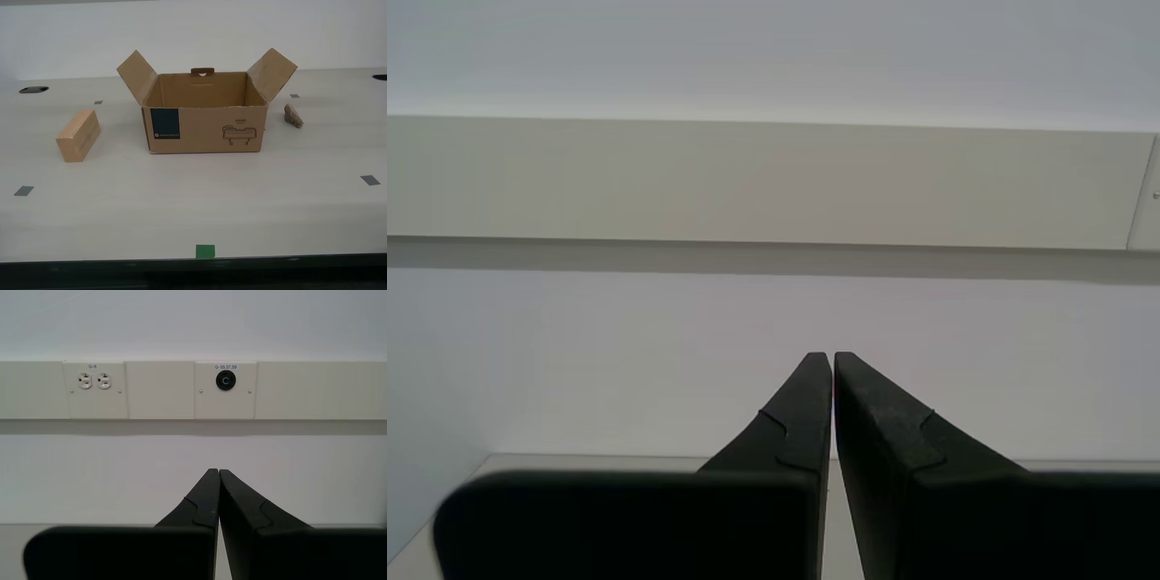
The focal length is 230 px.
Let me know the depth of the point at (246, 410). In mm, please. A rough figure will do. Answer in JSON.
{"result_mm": 494}
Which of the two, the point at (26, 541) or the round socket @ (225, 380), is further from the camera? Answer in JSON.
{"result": "point at (26, 541)"}
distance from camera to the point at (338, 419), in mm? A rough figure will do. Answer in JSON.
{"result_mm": 508}
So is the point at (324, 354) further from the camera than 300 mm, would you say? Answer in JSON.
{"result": true}
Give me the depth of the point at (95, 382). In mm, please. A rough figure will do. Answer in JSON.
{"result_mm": 469}
